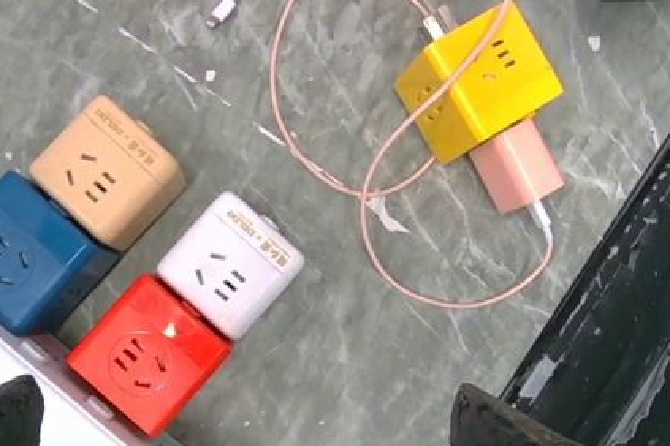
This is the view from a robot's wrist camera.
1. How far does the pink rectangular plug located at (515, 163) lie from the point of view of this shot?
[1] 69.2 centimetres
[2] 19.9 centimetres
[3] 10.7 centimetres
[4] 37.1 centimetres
[4] 37.1 centimetres
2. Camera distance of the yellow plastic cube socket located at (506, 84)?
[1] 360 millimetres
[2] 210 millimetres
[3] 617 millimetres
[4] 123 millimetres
[1] 360 millimetres
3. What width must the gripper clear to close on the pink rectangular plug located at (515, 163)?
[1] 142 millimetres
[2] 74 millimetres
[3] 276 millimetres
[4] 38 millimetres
[4] 38 millimetres
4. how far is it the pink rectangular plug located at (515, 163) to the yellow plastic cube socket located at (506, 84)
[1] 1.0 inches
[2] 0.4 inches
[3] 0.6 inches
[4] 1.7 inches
[4] 1.7 inches
